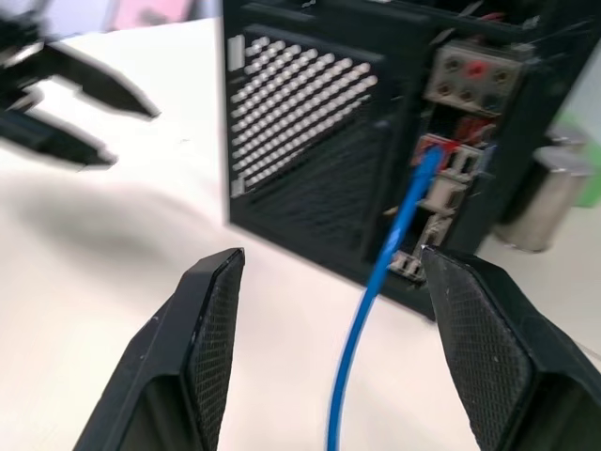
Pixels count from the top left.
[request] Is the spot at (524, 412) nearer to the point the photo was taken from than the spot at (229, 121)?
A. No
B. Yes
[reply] B
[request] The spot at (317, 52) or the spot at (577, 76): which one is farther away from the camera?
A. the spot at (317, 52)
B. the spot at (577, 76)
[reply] A
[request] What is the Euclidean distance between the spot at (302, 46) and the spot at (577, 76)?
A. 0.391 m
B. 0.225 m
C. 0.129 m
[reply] C
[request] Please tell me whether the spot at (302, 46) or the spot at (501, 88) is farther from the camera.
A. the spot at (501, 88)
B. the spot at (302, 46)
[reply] B
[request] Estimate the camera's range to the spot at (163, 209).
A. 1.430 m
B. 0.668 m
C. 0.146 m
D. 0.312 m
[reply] D
